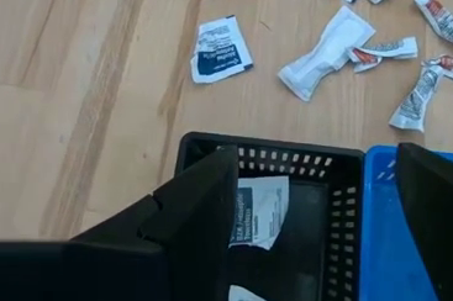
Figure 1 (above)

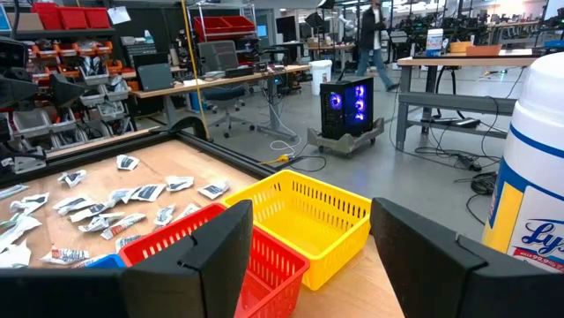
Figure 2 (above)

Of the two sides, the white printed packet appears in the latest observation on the left.
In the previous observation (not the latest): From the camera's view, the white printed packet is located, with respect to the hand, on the right.
